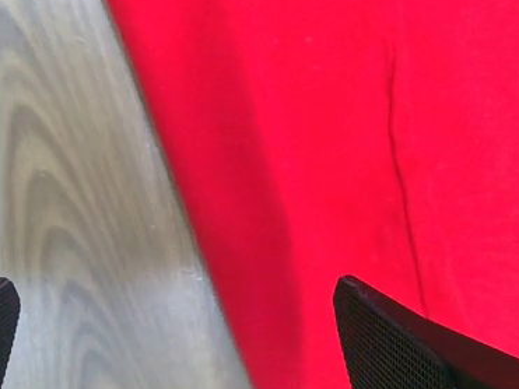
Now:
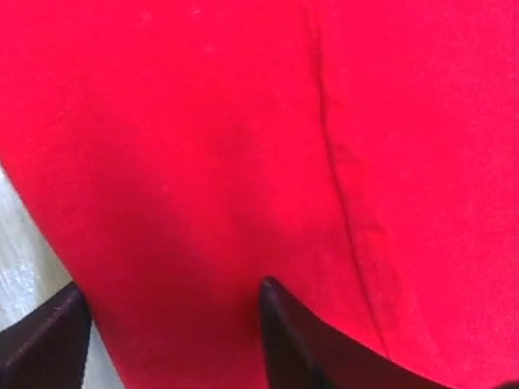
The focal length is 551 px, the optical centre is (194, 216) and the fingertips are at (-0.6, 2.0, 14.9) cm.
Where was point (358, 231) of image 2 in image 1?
[413, 210]
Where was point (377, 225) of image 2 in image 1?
[426, 206]
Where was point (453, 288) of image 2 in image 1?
[476, 256]
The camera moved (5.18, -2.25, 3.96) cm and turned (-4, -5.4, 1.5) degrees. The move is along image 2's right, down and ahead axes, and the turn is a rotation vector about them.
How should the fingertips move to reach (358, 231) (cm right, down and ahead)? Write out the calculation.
Match in image 1: (413, 210)
Lens distortion: small
Corrected for the turn = (413, 210) rotated by (4, 5.4, -1.5) degrees = (476, 164)
Shift in x = 476 - 358 = 118 px
Pixels from centre = 476 - 194 = 282 px
Depth = (focal length · move right - pixels from centre · move ahead) / shift = (551 · 5.18 - 282 · 3.96) / 118 = (2854.18 - 1116.72) / 118 = 1737.46 / 118 = 14.7 cm
Right of the camera = (x - centre x) · depth / focal length = (358 - 194) · 14.7 / 551 = 4.4 cm
Down from the camera = (y - centre y) · depth / focal length = (231 - 216) · 14.7 / 551 = 0.4 cm
From the fingertips = (right, down, depth) - fingertips = (4.4, 0.4, 14.7) - (-0.6, 2.0, 14.9) = (5.0, -1.6, -0.2) cm
Would closing now pinch that exact spot? no
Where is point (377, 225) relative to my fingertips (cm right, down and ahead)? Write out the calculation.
Match in image 1: (426, 206)
Lens distortion: small
Corrected for the turn = (426, 206) rotated by (4, 5.4, -1.5) degrees = (490, 159)
Shift in x = 490 - 377 = 113 px
Pixels from centre = 490 - 194 = 296 px
Depth = (focal length · move right - pixels from centre · move ahead) / shift = (551 · 5.18 - 296 · 3.96) / 113 = (2854.18 - 1172.16) / 113 = 1682.02 / 113 = 14.9 cm
Right of the camera = (x - centre x) · depth / focal length = (377 - 194) · 14.9 / 551 = 4.9 cm
Down from the camera = (y - centre y) · depth / focal length = (225 - 216) · 14.9 / 551 = 0.2 cm
From the fingertips = (right, down, depth) - fingertips = (4.9, 0.2, 14.9) - (-0.6, 2.0, 14.9) = (5.5, -1.8, 0.0) cm
Would closing now pinch that exact spot? no
